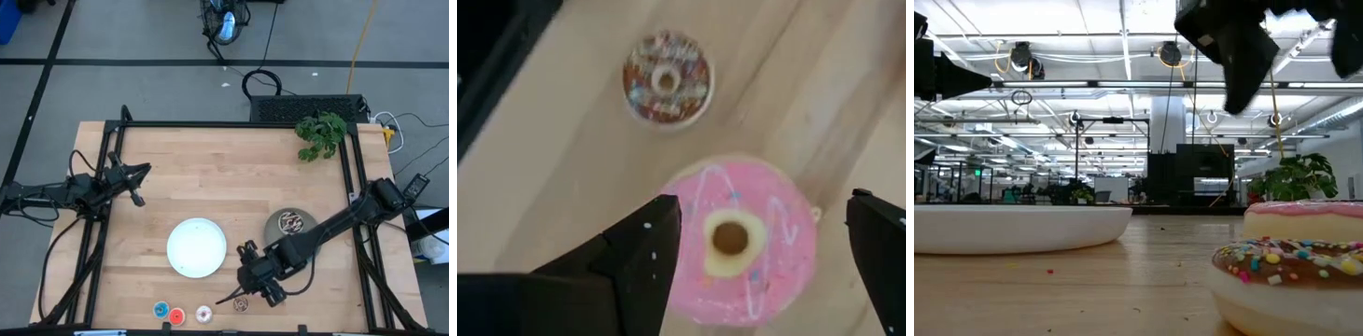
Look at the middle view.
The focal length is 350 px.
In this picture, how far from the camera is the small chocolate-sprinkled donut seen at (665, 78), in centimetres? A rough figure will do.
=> 17 cm
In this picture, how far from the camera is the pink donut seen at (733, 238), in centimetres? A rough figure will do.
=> 17 cm
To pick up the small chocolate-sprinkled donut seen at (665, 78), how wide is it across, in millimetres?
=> 45 mm
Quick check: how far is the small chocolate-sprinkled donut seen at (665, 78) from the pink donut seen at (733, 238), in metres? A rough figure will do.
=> 0.09 m
